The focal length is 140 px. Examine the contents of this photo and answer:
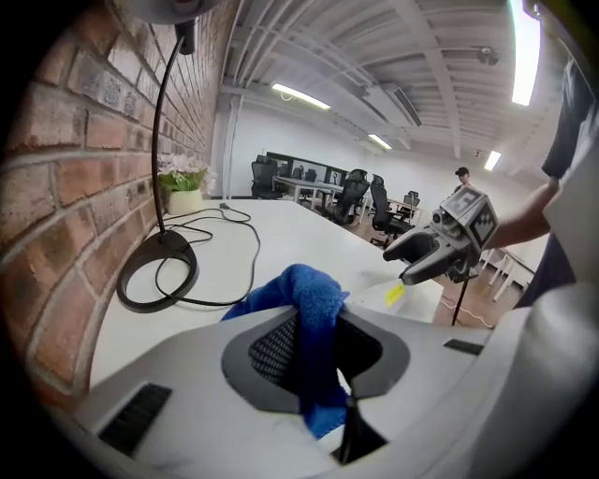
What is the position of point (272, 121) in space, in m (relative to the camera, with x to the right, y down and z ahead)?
(-0.962, -2.825, 2.932)

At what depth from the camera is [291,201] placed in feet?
2.632

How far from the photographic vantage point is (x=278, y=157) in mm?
3426

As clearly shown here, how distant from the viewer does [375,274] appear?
0.284 metres

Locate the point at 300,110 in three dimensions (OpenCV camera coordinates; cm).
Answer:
(-25.0, -299.7, 280.1)

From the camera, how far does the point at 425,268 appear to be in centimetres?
16.5

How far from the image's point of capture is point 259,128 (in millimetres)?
2872

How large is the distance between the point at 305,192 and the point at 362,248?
11.505 ft

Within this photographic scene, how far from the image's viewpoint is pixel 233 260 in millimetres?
242

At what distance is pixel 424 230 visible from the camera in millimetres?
227

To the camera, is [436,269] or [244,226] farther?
[244,226]

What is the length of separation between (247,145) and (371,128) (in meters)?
3.444

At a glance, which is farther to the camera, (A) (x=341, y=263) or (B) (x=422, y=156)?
(B) (x=422, y=156)

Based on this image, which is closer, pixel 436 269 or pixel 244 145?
pixel 436 269

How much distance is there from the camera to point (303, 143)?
11.793 feet

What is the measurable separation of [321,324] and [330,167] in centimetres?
471.4

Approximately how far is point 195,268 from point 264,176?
2.854 metres
